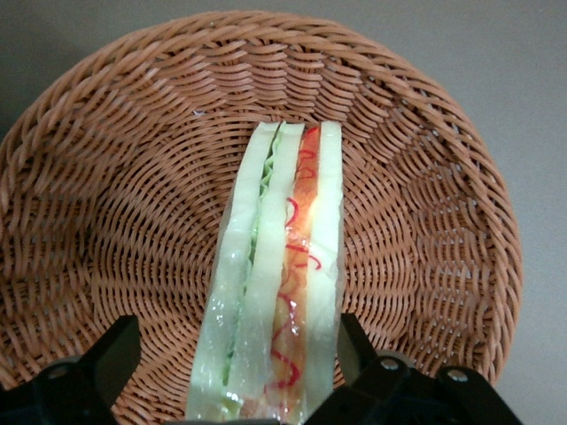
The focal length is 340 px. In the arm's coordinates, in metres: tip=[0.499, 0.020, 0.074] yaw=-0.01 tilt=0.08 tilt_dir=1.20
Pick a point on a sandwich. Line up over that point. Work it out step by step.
Sandwich: pixel (279, 275)
Spot straight below the gripper: (260, 327)
Gap right in the image ≈ 0.010 m
Gap up in the image ≈ 0.031 m
Image right, in the arm's axes = (cos(yaw), sin(yaw)) = (cos(-0.01), sin(-0.01)) = (1.000, -0.010)
Image up, in the arm's axes = (-sin(yaw), cos(yaw)) = (0.010, 1.000)
Move = gap right × image right + gap up × image up = 0.010 × (1.000, -0.010) + 0.031 × (0.010, 1.000) = (0.010, 0.031) m
Goal = tip + move = (0.499, 0.020) + (0.010, 0.031) = (0.509, 0.051) m
Distance to move = √(0.010² + 0.031²) = 0.033 m
Lined up before the move (within 0.02 m)? 0.033 ≥ 0.02, so no
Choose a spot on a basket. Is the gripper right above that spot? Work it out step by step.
Basket: pixel (115, 204)
Spot straight below the gripper: (260, 327)
Gap right in the image ≈ -0.089 m
Gap up in the image ≈ 0.057 m
Image right, in the arm's axes = (cos(yaw), sin(yaw)) = (cos(-0.01), sin(-0.01)) = (1.000, -0.010)
Image up, in the arm's axes = (-sin(yaw), cos(yaw)) = (0.010, 1.000)
Move = gap right × image right + gap up × image up = -0.089 × (1.000, -0.010) + 0.057 × (0.010, 1.000) = (-0.088, 0.058) m
Goal = tip + move = (0.499, 0.020) + (-0.088, 0.058) = (0.411, 0.078) m
Distance to move = √((-0.088)² + 0.058²) = 0.105 m
Lined up (within 0.02 m)? 0.105 ≥ 0.02, so no
